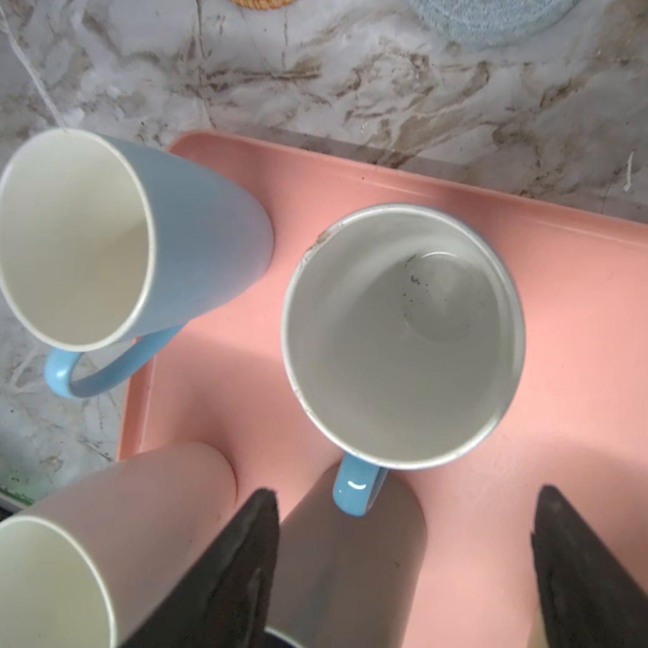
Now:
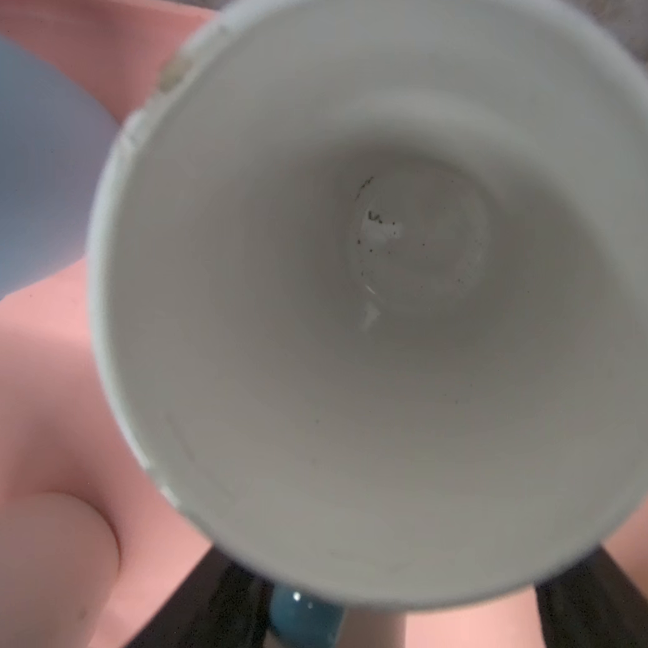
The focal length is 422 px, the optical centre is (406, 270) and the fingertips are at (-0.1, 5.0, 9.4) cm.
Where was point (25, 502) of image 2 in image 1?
[181, 446]
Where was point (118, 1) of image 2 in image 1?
[276, 148]
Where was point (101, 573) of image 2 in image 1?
[225, 493]
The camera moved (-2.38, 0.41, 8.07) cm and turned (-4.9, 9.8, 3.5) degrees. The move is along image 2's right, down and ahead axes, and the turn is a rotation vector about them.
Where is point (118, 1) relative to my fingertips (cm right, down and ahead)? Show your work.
Match in image 1: (276, 148)
Lens distortion: small
Corrected for the turn = (276, 148) rotated by (4.9, -9.8, -3.5) degrees = (177, 108)
Shift in y = 108 − 1 = 107 px
Pixels from centre = 108 − 270 = -162 px
Depth = (focal length × move down − pixels from centre × move ahead) ÷ shift = (422 × 0.41 − (-162) × 8.07) ÷ 107 = (173.02 − (-1307.34)) ÷ 107 = 1480.36 ÷ 107 = 13.8 cm
Right of the camera ≈ -9.4 cm
Down from the camera ≈ -8.3 cm
From the fingertips = (right, down, depth) − fingertips = (-9.4, -8.3, 13.8) − (-0.1, 5.0, 9.4) = (-9.3, -13.3, 4.4) cm
Would the fingertips close on that exact spot? no
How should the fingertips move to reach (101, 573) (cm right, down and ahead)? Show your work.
Match in image 1: (225, 493)
Lens distortion: small
Corrected for the turn = (225, 493) rotated by (4.9, -9.8, -3.5) degrees = (157, 479)
Shift in y = 479 − 573 = -94 px
Pixels from centre = 479 − 270 = 209 px
Depth = (focal length × move down − pixels from centre × move ahead) ÷ shift = (422 × 0.41 − 209 × 8.07) ÷ (-94) = (173.02 − 1686.63) ÷ (-94) = -1513.61 ÷ (-94) = 16.1 cm
Right of the camera ≈ -11.6 cm
Down from the camera ≈ 10.9 cm
From the fingertips = (right, down, depth) − fingertips = (-11.6, 10.9, 16.1) − (-0.1, 5.0, 9.4) = (-11.5, 5.9, 6.7) cm
Would the fingertips close on that exact spot? no
